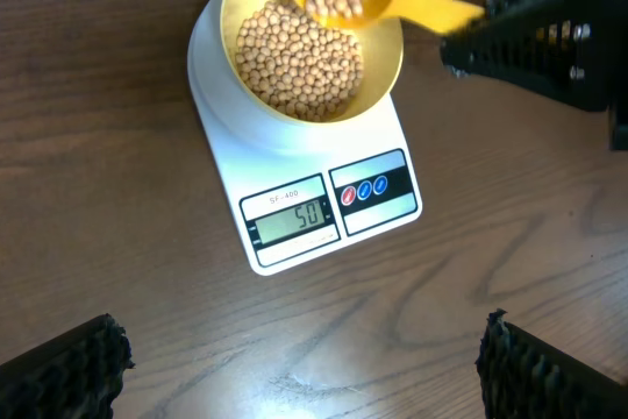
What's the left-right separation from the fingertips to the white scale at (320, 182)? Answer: Right by 1.1 cm.
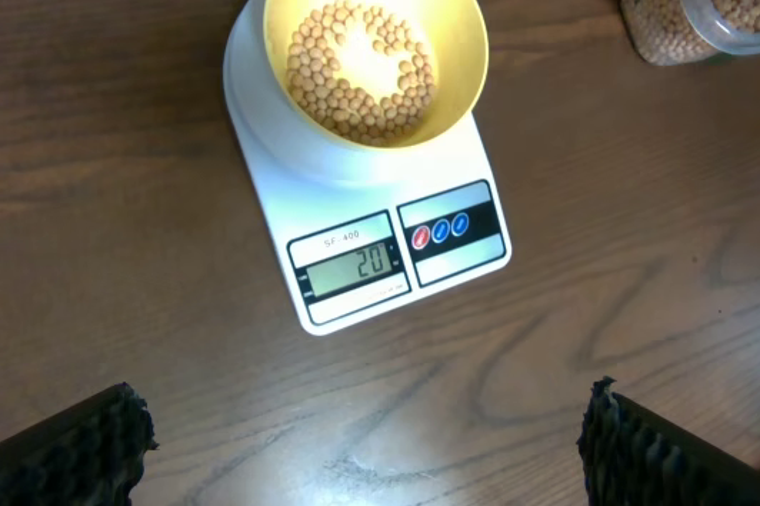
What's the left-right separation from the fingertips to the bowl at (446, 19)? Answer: Right by 4.4 cm.
